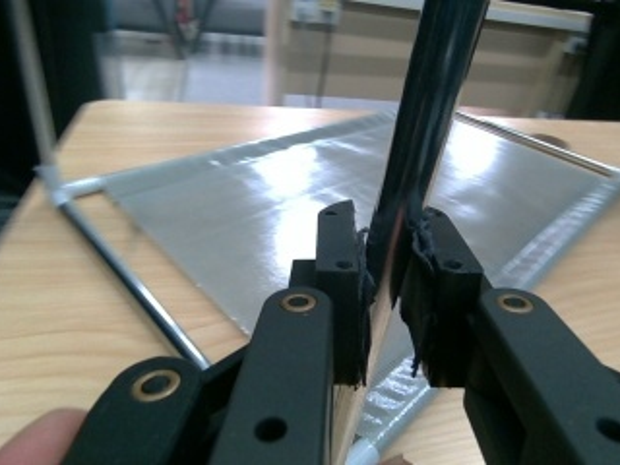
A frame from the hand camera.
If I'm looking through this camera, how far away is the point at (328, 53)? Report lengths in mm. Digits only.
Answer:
1554
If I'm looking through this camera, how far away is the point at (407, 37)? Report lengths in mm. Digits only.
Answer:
1570
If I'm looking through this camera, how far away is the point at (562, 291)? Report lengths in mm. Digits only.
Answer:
269
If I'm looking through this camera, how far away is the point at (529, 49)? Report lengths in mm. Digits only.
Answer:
1658
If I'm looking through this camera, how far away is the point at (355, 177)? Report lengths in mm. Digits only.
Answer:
376
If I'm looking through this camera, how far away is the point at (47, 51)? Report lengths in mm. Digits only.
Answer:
1188
